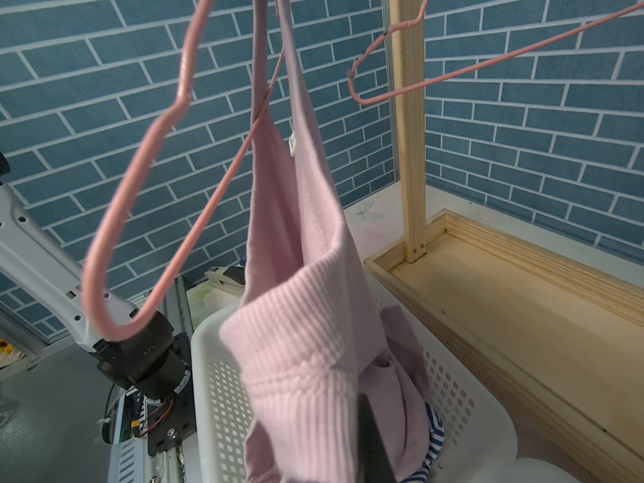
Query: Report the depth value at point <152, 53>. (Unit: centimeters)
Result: 54.0 centimeters.
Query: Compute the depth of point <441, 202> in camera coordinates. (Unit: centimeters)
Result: 71.7 centimeters.
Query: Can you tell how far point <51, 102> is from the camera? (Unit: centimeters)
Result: 50.8 centimeters.
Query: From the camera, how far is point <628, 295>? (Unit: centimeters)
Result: 35.6 centimeters.
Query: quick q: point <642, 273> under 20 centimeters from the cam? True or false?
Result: False.
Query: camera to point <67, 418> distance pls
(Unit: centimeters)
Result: 47.1 centimeters.
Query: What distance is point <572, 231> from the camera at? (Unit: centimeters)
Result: 54.3 centimeters.
